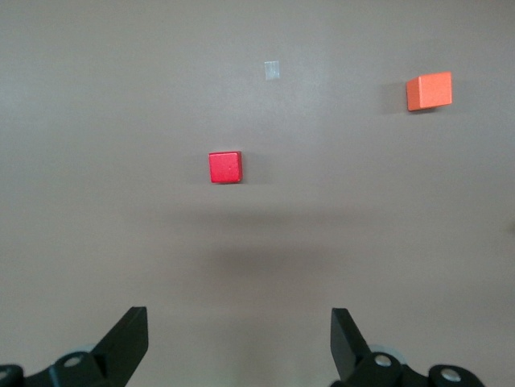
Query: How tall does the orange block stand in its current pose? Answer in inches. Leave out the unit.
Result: 2.1
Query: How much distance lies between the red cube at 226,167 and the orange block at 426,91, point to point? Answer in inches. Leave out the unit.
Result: 13.3
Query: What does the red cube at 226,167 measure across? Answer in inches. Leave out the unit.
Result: 2.1
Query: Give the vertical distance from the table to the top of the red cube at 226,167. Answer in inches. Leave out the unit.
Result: 1.5
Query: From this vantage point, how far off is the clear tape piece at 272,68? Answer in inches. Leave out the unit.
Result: 20.9
